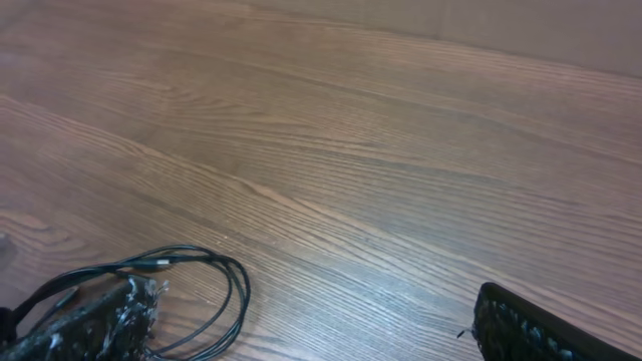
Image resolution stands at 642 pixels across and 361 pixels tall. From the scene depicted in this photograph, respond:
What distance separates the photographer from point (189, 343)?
14.31 inches

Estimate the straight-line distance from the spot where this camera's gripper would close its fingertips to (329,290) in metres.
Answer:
0.300

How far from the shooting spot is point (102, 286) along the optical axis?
404 millimetres

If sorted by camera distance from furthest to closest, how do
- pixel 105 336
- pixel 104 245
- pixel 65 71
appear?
pixel 65 71, pixel 104 245, pixel 105 336

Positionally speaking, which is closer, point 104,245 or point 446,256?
point 446,256

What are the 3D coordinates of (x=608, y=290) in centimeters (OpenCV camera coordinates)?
(31.8, 12.2, 35.3)

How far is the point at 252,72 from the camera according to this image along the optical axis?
1.874ft

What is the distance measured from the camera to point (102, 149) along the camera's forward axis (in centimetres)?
51.5

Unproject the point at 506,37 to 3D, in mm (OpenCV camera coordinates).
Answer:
(307, -231, 526)

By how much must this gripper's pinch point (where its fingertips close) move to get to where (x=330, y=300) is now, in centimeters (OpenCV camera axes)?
(1.5, 10.4, 27.8)

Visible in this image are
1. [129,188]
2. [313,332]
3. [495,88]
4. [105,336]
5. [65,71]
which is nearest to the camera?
[105,336]

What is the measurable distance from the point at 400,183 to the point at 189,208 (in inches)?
11.50

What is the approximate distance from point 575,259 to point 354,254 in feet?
0.832

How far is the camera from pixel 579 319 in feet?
1.120

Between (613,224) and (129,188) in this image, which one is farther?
(129,188)

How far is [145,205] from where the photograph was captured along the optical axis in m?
0.457

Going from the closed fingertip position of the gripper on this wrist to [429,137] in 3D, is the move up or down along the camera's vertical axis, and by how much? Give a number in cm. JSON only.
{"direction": "up", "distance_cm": 9.5}

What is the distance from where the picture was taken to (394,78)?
53.5 cm

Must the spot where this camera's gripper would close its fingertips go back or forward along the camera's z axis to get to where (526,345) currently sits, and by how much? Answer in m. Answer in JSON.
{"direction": "back", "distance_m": 0.021}

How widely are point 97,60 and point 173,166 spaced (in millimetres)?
333

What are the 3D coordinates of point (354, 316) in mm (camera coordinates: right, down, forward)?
(41, 153, 362)

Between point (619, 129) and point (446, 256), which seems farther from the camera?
point (619, 129)

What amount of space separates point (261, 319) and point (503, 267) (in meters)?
0.285

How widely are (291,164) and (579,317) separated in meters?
0.379

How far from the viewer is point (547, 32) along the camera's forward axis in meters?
0.495

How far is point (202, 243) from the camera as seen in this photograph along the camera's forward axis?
0.421 meters

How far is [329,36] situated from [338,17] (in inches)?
2.05
